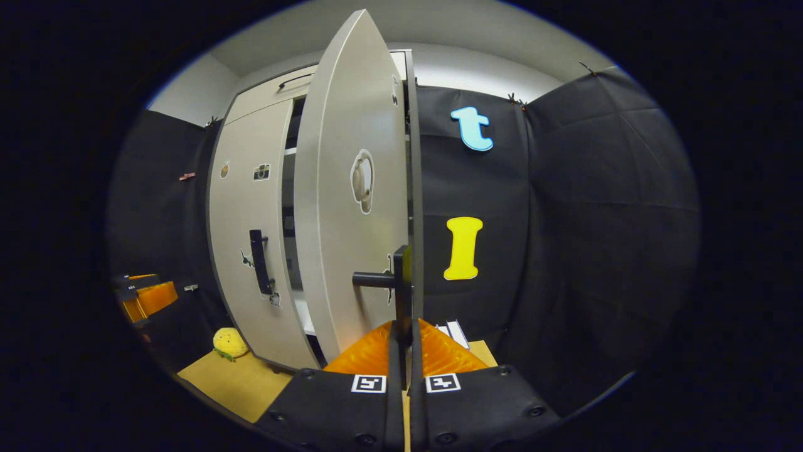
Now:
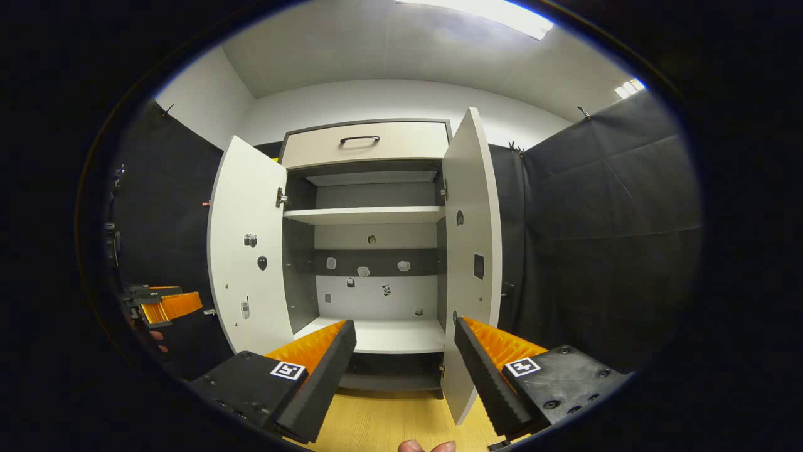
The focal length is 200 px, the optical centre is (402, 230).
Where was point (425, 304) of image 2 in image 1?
hidden
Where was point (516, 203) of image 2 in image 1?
[518, 158]
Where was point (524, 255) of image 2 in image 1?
[529, 220]
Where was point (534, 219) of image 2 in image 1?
[541, 177]
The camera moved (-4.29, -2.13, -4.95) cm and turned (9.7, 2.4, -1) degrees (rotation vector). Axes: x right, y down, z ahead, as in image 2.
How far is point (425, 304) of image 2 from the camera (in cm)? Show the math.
Match in image 1: hidden, so can't triangulate
Estimated depth ≈ 24.3 cm
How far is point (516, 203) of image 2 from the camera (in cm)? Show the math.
Match in image 1: (518, 158)
Lens distortion: too large to triangulate
Estimated depth ≈ 35.1 cm
